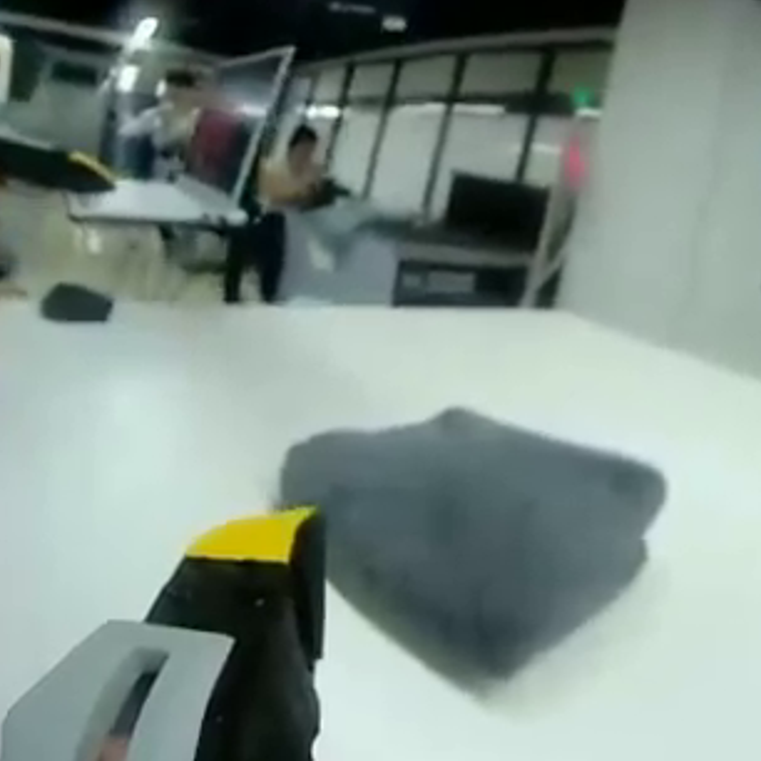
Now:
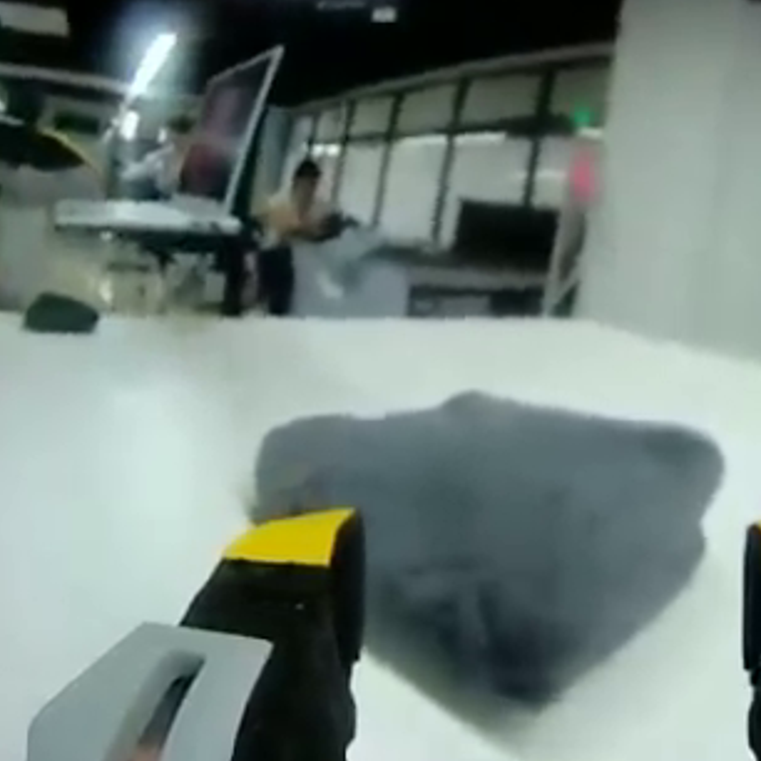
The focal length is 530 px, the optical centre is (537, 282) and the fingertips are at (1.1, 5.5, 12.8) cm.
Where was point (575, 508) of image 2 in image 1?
[542, 518]
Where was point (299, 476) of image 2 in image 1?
[320, 488]
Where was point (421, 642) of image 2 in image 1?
[425, 629]
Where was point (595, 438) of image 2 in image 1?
[562, 460]
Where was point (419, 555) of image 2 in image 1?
[422, 558]
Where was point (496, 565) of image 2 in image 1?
[478, 564]
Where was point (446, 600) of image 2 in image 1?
[444, 592]
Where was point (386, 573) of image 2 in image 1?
[397, 571]
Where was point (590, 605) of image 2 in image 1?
[550, 603]
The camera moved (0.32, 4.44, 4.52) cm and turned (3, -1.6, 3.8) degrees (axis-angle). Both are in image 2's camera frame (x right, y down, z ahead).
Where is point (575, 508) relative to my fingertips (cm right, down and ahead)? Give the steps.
Match in image 1: (542, 518)
Lens distortion: too large to triangulate
Depth by eye ~ 19.8 cm
Right of the camera ~ 1.5 cm
Down from the camera ~ 9.1 cm
Offset = (right, down, depth) - fingertips = (1.5, 9.1, 19.8) - (1.1, 5.5, 12.8) = (0.4, 3.6, 7.0) cm
Between the fingers? no
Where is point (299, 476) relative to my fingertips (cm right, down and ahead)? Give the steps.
Match in image 1: (320, 488)
Lens distortion: too large to triangulate
Depth by eye ~ 21.3 cm
Right of the camera ~ -10.9 cm
Down from the camera ~ 8.9 cm
Offset = (right, down, depth) - fingertips = (-10.9, 8.9, 21.3) - (1.1, 5.5, 12.8) = (-12.0, 3.4, 8.5) cm
Between the fingers? no
